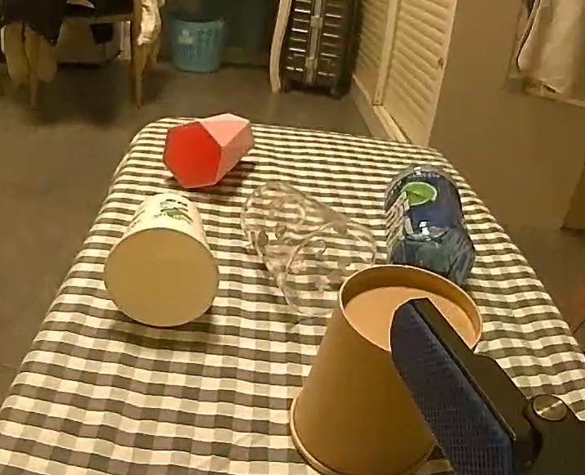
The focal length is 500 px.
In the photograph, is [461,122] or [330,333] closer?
[330,333]

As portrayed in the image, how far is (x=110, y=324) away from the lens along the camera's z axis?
30.6 centimetres

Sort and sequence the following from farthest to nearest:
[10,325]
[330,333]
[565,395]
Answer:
[10,325]
[565,395]
[330,333]

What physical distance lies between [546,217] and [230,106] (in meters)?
1.40

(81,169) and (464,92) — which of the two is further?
(81,169)

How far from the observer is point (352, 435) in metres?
0.23

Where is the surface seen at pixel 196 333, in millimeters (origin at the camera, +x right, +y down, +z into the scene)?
(-59, 63, 316)

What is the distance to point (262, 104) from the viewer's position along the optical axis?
89.35 inches

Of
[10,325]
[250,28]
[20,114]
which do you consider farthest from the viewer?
[250,28]

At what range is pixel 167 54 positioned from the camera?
8.567ft

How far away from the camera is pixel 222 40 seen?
8.185ft

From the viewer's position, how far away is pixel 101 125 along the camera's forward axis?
5.953 feet

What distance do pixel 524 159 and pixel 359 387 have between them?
4.808 feet

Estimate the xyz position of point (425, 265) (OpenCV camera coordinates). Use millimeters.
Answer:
(99, 23, 368)

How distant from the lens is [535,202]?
1.56 m

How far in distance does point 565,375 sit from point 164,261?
294 mm

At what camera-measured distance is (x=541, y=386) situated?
312 millimetres

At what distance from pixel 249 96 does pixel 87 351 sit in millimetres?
2168

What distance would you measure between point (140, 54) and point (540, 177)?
1.57 meters

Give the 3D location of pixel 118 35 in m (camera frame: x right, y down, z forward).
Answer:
(-0.854, -1.006, 2.262)

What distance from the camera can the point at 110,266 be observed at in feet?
0.95

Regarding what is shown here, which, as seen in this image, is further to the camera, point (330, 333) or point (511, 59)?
point (511, 59)

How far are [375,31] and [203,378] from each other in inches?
85.41
